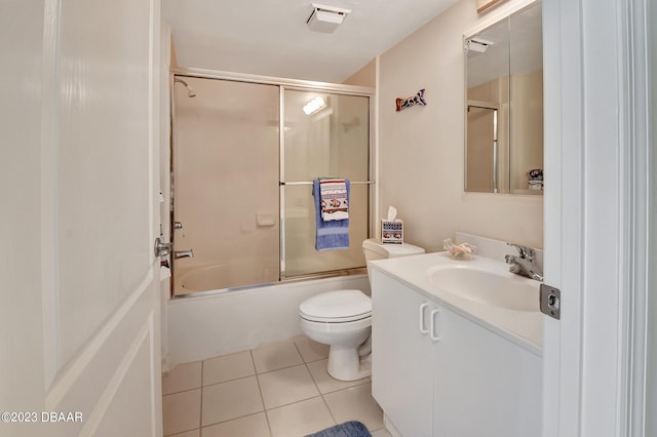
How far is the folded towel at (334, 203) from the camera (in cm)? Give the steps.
Edge pixels: (334, 179), (334, 220)
Actual size ~ 33.1 cm
Apparent size = 220 - 179 = 41 px
Focal length ~ 300 px
Distance = focal length * actual size / apparent size = 300 * 33.1 / 41 = 242.2 cm
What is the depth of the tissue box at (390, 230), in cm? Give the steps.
Edge pixels: (393, 220), (393, 244)
Actual size ~ 16.4 cm
Apparent size = 244 - 220 = 24 px
Distance = focal length * actual size / apparent size = 300 * 16.4 / 24 = 205.0 cm
